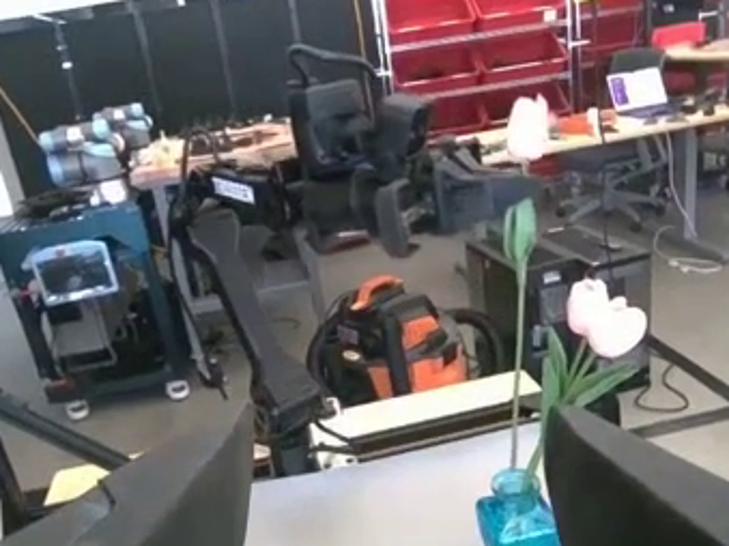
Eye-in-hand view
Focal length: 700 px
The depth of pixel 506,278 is two hundred fifty-six centimetres.
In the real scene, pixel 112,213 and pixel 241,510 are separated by two hundred seventy-seven centimetres, point to point.
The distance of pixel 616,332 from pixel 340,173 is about twenty-six centimetres.
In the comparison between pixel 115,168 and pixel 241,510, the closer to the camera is pixel 241,510.
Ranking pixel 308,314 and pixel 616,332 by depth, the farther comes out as pixel 308,314.
